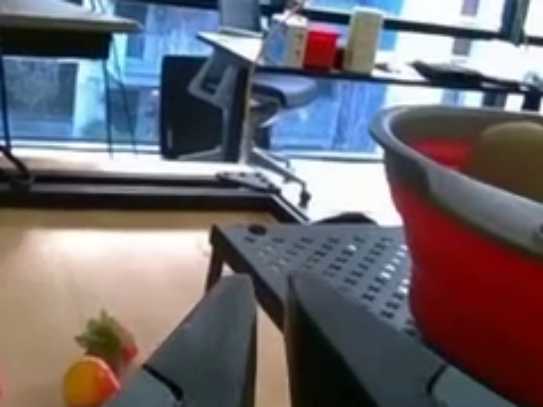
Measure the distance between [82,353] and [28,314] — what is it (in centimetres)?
6.5

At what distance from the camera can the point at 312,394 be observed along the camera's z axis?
3.55 inches

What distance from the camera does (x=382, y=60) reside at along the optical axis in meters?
2.95

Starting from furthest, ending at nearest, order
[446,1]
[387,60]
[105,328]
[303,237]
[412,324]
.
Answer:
[446,1]
[387,60]
[105,328]
[303,237]
[412,324]

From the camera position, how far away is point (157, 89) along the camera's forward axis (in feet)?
11.69

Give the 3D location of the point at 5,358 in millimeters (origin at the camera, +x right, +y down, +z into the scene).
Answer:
(-176, 102, 478)

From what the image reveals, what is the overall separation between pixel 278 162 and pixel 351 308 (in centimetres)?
354.3

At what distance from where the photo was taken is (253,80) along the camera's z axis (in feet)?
10.01

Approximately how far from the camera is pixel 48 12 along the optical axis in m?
1.16

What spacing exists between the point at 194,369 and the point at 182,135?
11.257 ft

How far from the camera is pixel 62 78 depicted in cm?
344.1

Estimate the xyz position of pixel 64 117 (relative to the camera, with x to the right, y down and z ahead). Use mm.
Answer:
(-1007, -421, 3498)

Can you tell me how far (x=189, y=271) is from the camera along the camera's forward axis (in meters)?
0.66

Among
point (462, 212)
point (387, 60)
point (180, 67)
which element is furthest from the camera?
point (180, 67)

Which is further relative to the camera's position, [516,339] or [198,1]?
[198,1]

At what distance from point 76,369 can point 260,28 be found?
122.78 inches

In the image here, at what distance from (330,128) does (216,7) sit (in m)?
0.81

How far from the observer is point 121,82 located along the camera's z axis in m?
3.52

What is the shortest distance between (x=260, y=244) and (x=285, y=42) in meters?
2.30

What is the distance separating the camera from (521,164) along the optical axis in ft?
0.99

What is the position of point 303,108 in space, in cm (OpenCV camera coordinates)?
(14.7, -46.3, 356.7)

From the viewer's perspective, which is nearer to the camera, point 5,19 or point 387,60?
point 5,19

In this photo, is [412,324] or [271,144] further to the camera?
[271,144]
